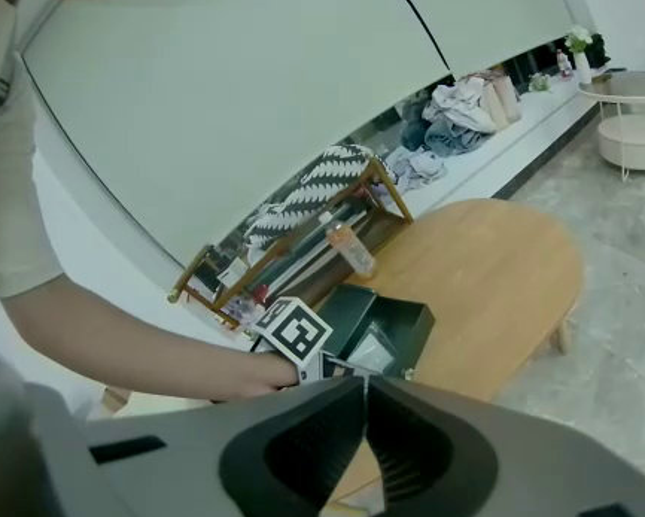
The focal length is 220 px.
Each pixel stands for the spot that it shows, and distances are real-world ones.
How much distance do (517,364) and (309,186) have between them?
575 millimetres

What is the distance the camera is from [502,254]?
0.37 metres

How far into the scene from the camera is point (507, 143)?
881 mm

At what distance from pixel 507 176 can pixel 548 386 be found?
1.09 metres

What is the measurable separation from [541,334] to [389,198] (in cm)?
94.0

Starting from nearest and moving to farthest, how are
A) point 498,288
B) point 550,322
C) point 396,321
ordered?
point 550,322 < point 498,288 < point 396,321

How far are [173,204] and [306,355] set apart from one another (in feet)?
3.59

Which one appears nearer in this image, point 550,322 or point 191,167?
point 550,322

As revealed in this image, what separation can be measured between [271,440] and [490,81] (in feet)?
4.72

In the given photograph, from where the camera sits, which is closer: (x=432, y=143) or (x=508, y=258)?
(x=508, y=258)

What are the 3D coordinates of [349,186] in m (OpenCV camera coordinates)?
(0.068, -0.193, 0.591)

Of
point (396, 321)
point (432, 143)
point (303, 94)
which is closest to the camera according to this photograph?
point (396, 321)

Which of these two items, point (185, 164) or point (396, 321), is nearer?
point (396, 321)

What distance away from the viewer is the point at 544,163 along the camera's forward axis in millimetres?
952

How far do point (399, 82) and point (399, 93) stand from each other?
0.05 metres

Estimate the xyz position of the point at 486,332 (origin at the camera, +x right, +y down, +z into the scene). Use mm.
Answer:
(263, 122, 294)

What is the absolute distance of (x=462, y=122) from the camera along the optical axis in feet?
2.84

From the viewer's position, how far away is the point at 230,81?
2.778 feet

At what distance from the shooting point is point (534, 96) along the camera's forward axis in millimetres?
904

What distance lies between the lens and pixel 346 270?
77.4 centimetres

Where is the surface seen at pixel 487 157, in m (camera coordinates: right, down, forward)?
(0.818, -0.539, 0.909)

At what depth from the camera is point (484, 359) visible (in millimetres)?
268

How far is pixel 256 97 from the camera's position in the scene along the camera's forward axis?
89.2 cm
